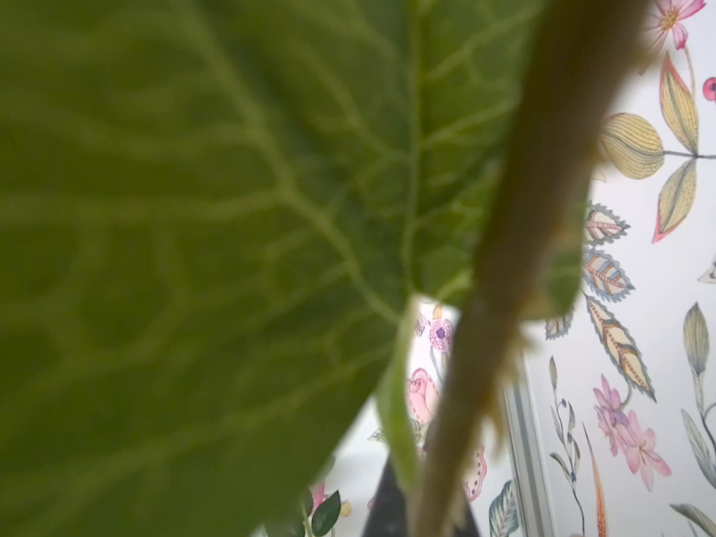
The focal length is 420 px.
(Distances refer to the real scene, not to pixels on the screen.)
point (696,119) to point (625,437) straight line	282 mm.
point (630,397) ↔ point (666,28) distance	297 mm.
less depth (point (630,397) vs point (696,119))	Point (696,119).
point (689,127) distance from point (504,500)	521 mm.
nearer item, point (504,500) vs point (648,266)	Point (648,266).
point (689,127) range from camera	263 mm.
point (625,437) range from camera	388 mm.
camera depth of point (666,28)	267 mm.
